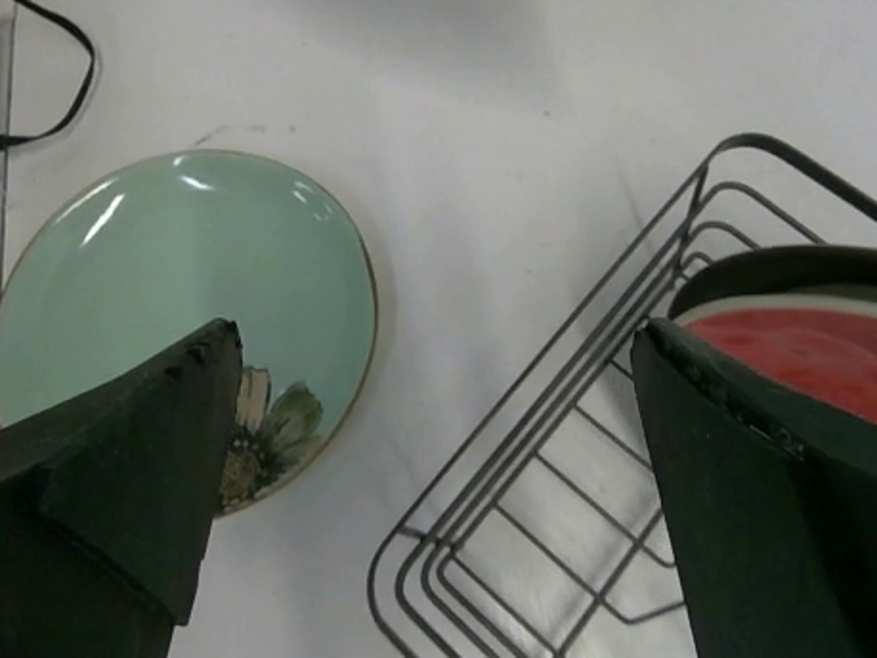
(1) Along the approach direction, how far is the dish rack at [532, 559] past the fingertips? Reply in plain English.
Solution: Approximately 0.035 m.
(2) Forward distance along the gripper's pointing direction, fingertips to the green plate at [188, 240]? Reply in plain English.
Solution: 0.186 m or so.
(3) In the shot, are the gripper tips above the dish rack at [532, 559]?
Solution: Yes.
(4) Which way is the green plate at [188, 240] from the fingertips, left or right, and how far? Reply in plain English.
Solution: Estimate: 0.137 m left.
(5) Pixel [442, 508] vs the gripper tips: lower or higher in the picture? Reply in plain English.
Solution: Pixel [442, 508] is lower in the picture.
